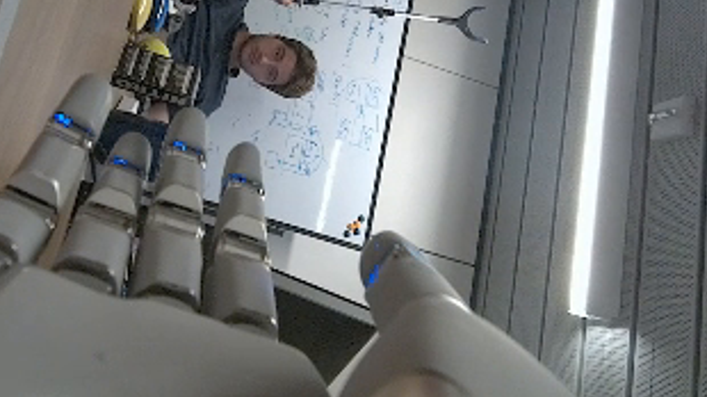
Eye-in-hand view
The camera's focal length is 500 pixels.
[request] What is the direct line distance between the point at [156, 5] and the point at [489, 231]? Give it in m. Tell me briefly.
[reply] Around 2.05 m, point to point.
[request] distance from camera to the point at [156, 5]? Give it in m. Tell me briefly.
[reply] 0.77 m from the camera.
[request] What is the distance between the camera and the point at [475, 83]? Give it in m. Tell me briefly.
[reply] Somewhere near 2.64 m.
[request] The point at [498, 258]: less than 2 m from camera? Answer yes or no.
[reply] no
[request] Work out how far the point at [245, 316] is from the camera's viewpoint. Give it in m. Answer in a sentence.
[reply] I'd say 0.10 m.
[request] how far away is the point at [562, 19] from the camera in this shot
Give it in m. Tell me briefly.
[reply] Around 2.44 m.
[request] Check whether the distance from the camera to the point at [489, 231] is below 1 m. Answer yes or no.
[reply] no
[request] Can you tell how far the point at [33, 233] is from the camera? Give it in m. Tell me briefly.
[reply] Around 0.09 m.
